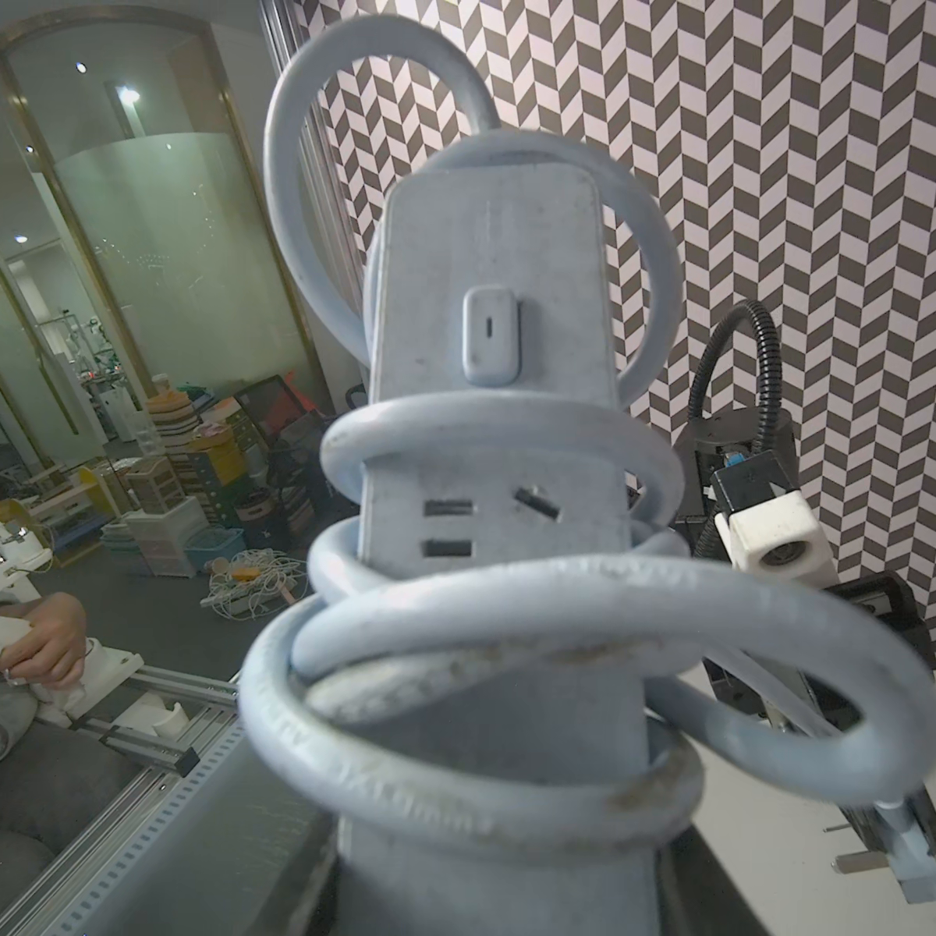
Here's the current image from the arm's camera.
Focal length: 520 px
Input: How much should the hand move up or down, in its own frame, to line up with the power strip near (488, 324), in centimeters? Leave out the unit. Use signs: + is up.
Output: 7.1
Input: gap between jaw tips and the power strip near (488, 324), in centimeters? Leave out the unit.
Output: 7.6
